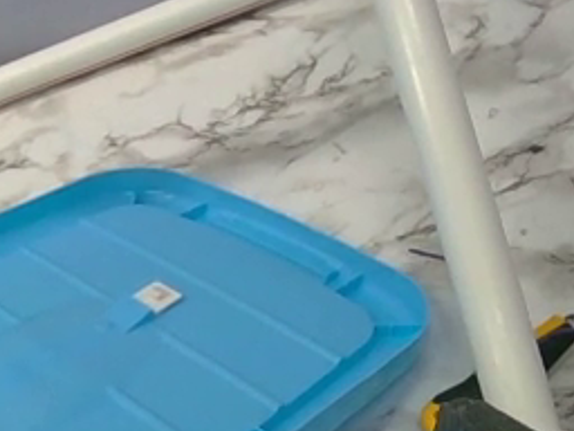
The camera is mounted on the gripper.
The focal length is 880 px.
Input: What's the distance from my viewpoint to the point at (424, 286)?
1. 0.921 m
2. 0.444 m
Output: 2
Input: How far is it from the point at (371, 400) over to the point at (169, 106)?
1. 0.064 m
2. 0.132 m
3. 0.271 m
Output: 3
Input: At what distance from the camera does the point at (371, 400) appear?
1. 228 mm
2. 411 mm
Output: 2
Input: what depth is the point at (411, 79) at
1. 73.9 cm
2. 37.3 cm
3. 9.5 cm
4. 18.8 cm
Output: 2
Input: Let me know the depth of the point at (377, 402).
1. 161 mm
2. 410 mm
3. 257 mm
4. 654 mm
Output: 2
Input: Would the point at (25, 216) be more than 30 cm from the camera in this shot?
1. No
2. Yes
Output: 2
